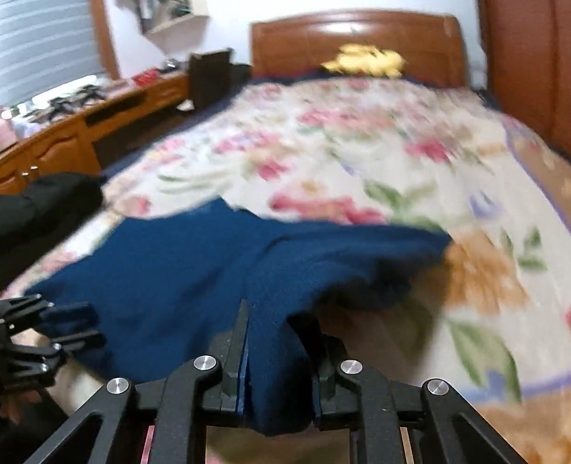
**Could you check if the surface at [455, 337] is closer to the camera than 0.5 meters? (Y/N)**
Y.

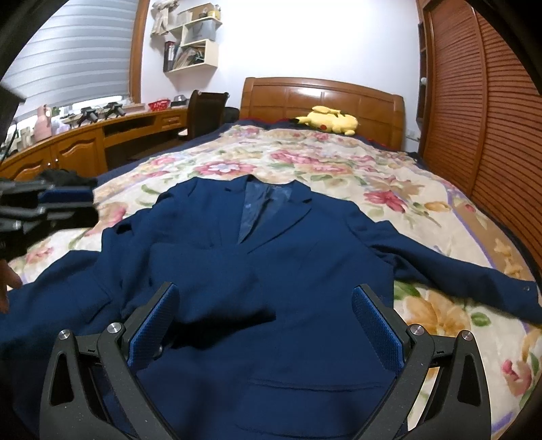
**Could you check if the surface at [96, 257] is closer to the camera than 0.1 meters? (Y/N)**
N.

